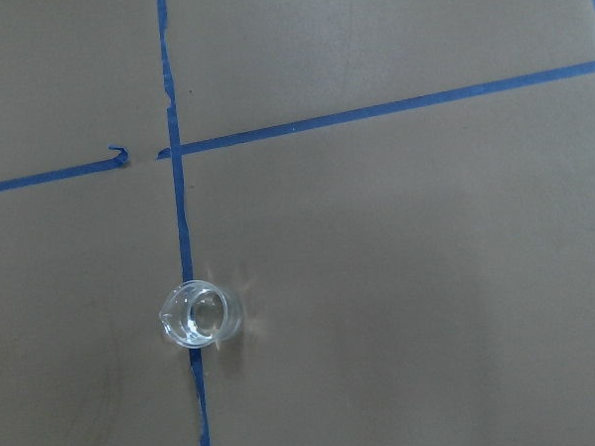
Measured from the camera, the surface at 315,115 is 42 centimeters away.
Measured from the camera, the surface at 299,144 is 42 centimeters away.
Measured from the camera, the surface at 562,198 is 38 centimeters away.
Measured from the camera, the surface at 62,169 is 45 centimeters away.
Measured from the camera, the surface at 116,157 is 44 centimeters away.
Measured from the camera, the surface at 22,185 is 45 centimeters away.
